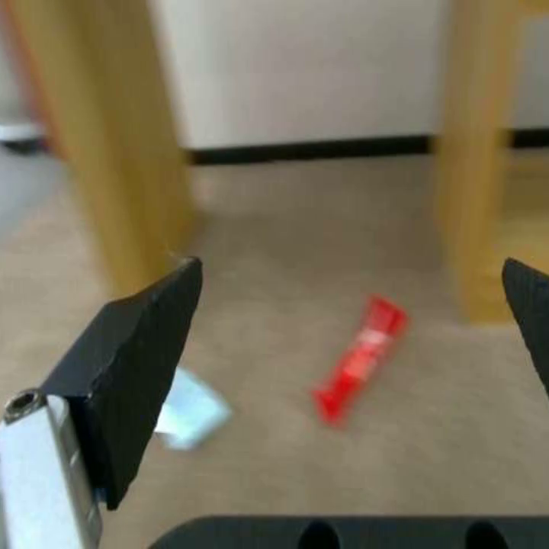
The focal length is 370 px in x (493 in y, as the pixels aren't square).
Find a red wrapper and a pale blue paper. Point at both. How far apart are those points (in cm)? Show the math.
Red wrapper: at (361, 356), depth: about 62.2 cm
Pale blue paper: at (190, 408), depth: about 60.0 cm
Gap in the image plane: about 28.6 cm
Depth gap = 62.2 - 60.0 = 2.2 cm
Total distance = sqrt(gap in the image plane^2 + depth gap^2) = sqrt(28.6^2 + 2.2^2) = 28.7 cm
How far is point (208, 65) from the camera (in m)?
1.163
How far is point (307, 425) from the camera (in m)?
0.578
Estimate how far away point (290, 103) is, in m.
1.191
